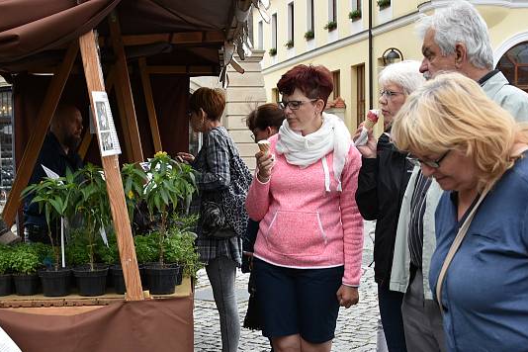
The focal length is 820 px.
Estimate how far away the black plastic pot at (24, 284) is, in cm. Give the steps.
Endpoints: (13, 284), (39, 284)
True size ~ 10.1 cm
Size in the image = 39 - 13 = 26 px
Depth = focal length * true size / size in the image = 820 * 10.1 / 26 = 318.5 cm
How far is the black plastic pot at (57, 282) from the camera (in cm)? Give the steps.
Endpoints: (40, 279), (72, 279)
True size ~ 12.3 cm
Size in the image = 72 - 40 = 32 px
Depth = focal length * true size / size in the image = 820 * 12.3 / 32 = 315.2 cm
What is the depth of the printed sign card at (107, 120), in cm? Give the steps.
Endpoints: (97, 91), (111, 155)
True size ~ 24.9 cm
Size in the image = sqrt((111 - 97)**2 + (155 - 91)**2) = 66 px
Depth = focal length * true size / size in the image = 820 * 24.9 / 66 = 309.4 cm
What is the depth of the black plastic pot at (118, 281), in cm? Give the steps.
Endpoints: (114, 264), (119, 294)
True size ~ 11.9 cm
Size in the image = sqrt((119 - 114)**2 + (294 - 264)**2) = 30 px
Depth = focal length * true size / size in the image = 820 * 11.9 / 30 = 325.3 cm
